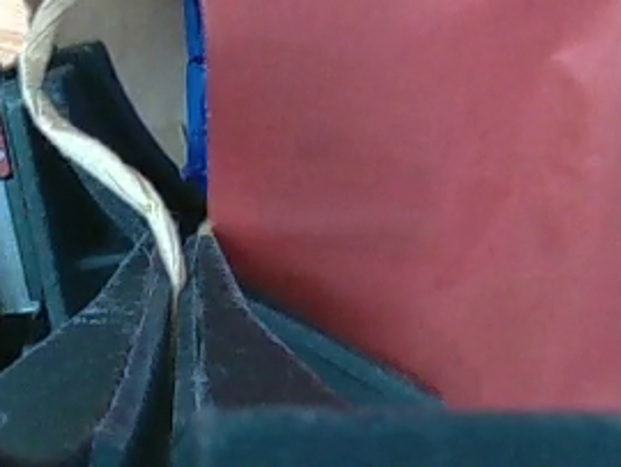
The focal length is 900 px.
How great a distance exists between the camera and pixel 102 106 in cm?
17.9

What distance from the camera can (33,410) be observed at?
0.08 metres

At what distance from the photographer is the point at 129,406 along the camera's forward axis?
79 mm

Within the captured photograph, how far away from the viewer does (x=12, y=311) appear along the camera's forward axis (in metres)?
0.17

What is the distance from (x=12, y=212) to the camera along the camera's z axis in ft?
0.55

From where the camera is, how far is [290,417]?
0.03 metres

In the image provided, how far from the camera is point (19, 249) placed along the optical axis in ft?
0.56
